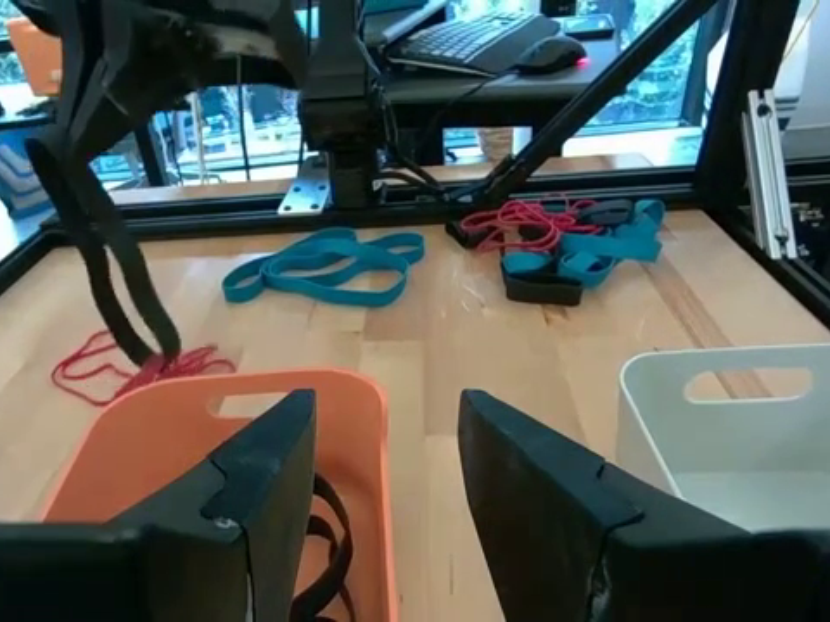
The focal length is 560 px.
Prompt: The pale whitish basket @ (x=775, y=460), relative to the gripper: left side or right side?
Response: Right

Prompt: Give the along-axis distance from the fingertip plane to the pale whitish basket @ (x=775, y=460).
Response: 5.9in

